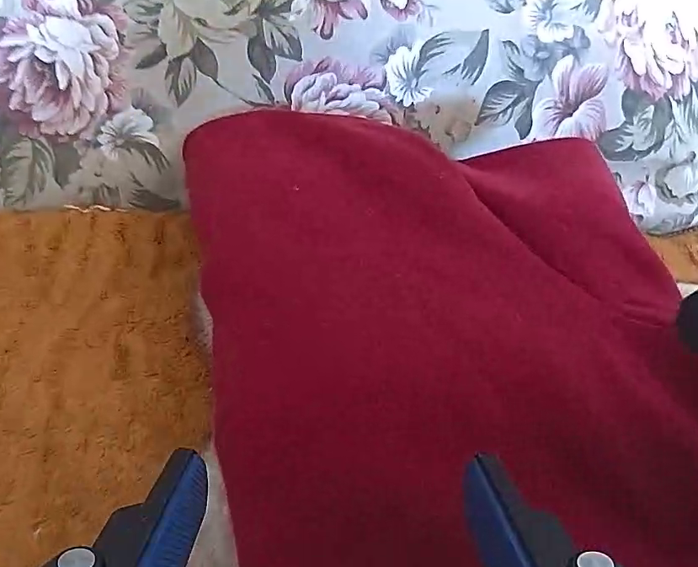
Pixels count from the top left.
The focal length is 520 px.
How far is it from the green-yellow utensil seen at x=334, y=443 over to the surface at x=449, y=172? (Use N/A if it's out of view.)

N/A

depth of the surface at x=242, y=550

about 0.129 m

Which is further into the scene, the surface at x=31, y=415 or the floral bedspread seen at x=87, y=0? (Use N/A if it's out of view.)

the floral bedspread seen at x=87, y=0

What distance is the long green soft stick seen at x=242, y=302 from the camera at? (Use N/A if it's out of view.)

N/A

What's nearer the camera in this picture, the surface at x=551, y=270 or the dark red fleece garment seen at x=424, y=379? (Use N/A if it's out of view.)

the dark red fleece garment seen at x=424, y=379

I'd like the distance from the camera to the plush orange blanket seen at x=20, y=337. (Use N/A if it's out of view.)

about 0.202 m

